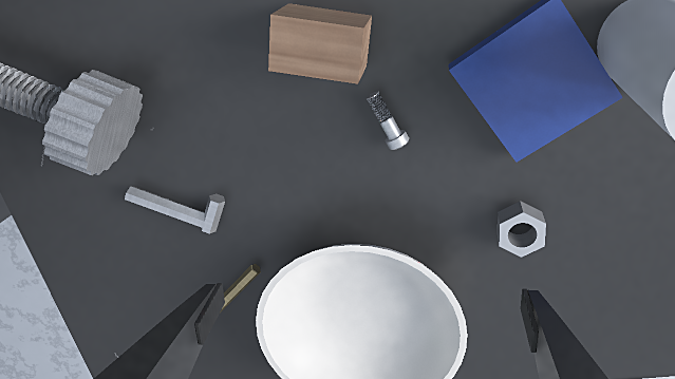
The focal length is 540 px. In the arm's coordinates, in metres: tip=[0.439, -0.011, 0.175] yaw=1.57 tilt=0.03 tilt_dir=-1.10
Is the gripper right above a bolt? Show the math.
Bolt: at (388, 122)
Where the gripper would land: (397, 148)
Offset right in the picture: about -0.004 m
Offset up in the picture: about 0.010 m
Picture right, in the arm's axes = (cos(yaw), sin(yaw)) = (cos(1.57), sin(1.57)) = (0.001, 1.000)
Picture up, in the arm's axes = (-sin(yaw), cos(yaw)) = (-1.000, 0.001)
Move = offset right * picture right + offset up * picture up = -0.004 * (0.001, 1.000) + 0.010 * (-1.000, 0.001) = (-0.010, -0.004) m
Target = tip + move = (0.439, -0.011) + (-0.010, -0.004) = (0.429, -0.015) m
Length of the move = sqrt((-0.010)^2 + (-0.004)^2) = 0.011 m
Lined up (within 0.02 m)? 0.011 < 0.02, so yes
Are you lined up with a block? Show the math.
Block: at (319, 42)
Where the gripper would land: (397, 148)
Offset right in the picture: about -0.026 m
Offset up in the picture: about 0.047 m
Picture right, in the arm's axes = (cos(yaw), sin(yaw)) = (cos(1.57), sin(1.57)) = (0.001, 1.000)
Picture up, in the arm's axes = (-sin(yaw), cos(yaw)) = (-1.000, 0.001)
Move = offset right * picture right + offset up * picture up = -0.026 * (0.001, 1.000) + 0.047 * (-1.000, 0.001) = (-0.047, -0.026) m
Target = tip + move = (0.439, -0.011) + (-0.047, -0.026) = (0.392, -0.037) m
Length of the move = sqrt((-0.047)^2 + (-0.026)^2) = 0.054 m
Lined up (within 0.02 m)? 0.054 >= 0.02, so no
